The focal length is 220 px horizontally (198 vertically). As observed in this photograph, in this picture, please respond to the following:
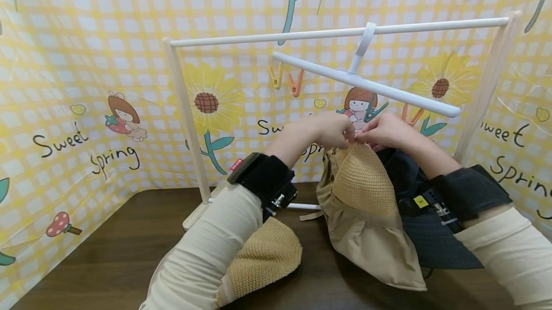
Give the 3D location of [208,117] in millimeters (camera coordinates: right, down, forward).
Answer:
(-172, -107, 570)

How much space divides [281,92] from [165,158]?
0.396 meters

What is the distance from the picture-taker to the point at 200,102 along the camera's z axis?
542mm

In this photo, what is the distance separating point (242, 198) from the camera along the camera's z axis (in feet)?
0.776

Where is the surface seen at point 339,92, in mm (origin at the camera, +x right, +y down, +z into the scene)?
(169, -185, 580)

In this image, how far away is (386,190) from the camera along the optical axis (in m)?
0.337

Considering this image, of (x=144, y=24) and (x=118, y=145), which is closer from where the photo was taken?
(x=144, y=24)

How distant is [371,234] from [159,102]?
559mm

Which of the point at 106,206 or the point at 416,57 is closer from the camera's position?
the point at 416,57

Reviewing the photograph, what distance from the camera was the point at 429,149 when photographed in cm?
27.2

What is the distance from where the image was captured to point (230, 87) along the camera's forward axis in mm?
531

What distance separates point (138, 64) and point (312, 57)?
404mm

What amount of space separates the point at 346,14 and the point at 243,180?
0.505 metres

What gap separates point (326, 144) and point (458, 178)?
0.158 m

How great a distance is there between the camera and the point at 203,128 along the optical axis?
581mm

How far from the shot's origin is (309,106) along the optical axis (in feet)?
1.956

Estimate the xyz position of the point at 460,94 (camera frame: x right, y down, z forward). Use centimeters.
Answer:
(51.1, -18.7, 59.4)

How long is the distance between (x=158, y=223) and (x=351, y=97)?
642 mm

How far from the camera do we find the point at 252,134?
1.984 feet

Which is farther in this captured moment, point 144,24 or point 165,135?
point 165,135

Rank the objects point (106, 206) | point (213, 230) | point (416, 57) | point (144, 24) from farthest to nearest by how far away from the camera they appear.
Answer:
point (106, 206) > point (416, 57) > point (144, 24) > point (213, 230)

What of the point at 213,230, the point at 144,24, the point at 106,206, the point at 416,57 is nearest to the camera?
the point at 213,230

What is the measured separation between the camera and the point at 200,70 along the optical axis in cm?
50.5
